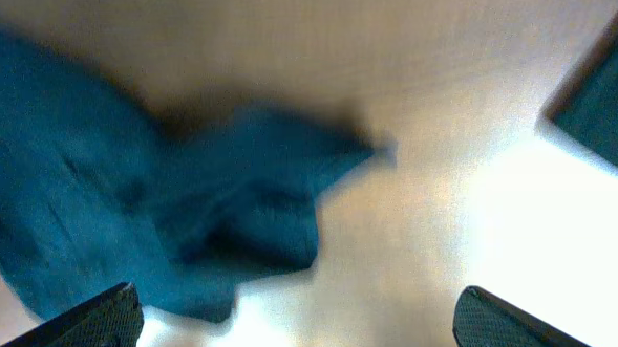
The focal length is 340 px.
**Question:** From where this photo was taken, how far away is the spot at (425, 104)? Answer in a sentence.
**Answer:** I'd estimate 27.9 centimeters.

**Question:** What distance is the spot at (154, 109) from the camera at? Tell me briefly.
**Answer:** About 34.1 centimeters from the camera.

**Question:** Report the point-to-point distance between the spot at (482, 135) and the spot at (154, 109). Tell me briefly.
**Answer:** Straight line: 30.5 centimeters.

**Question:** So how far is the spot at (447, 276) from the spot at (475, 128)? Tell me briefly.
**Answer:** Approximately 13.9 centimeters.

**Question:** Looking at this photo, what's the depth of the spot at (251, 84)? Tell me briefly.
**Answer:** Somewhere near 30.9 centimeters.

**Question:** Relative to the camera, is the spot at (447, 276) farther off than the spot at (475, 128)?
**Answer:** yes

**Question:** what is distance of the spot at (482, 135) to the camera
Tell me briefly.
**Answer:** 27.6 centimeters or so.

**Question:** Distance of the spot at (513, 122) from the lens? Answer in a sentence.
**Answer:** The depth is 26.7 centimeters.

